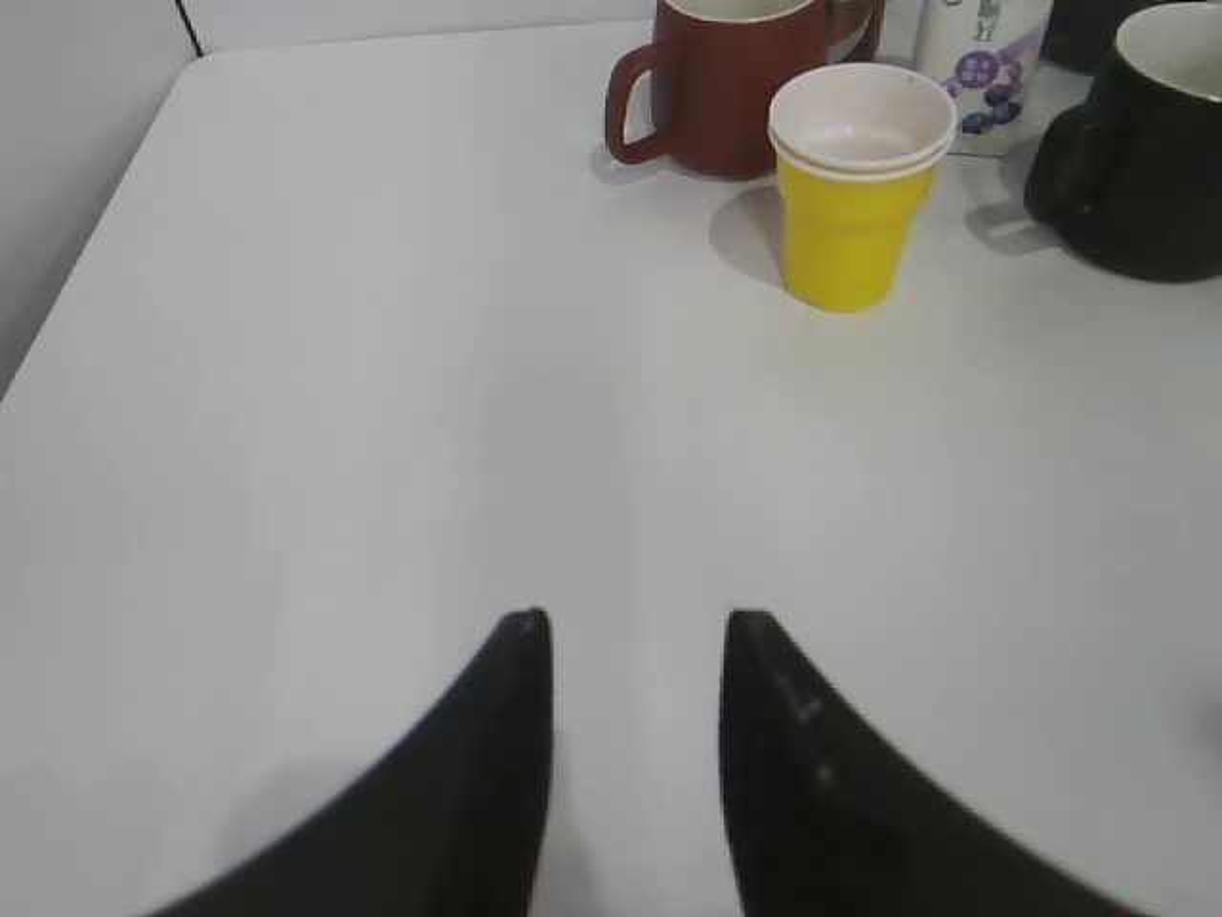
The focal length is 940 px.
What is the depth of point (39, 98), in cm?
50.9
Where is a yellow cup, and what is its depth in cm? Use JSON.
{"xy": [858, 182], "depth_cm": 36.2}
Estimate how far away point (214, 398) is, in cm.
40.1
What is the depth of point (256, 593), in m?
0.34
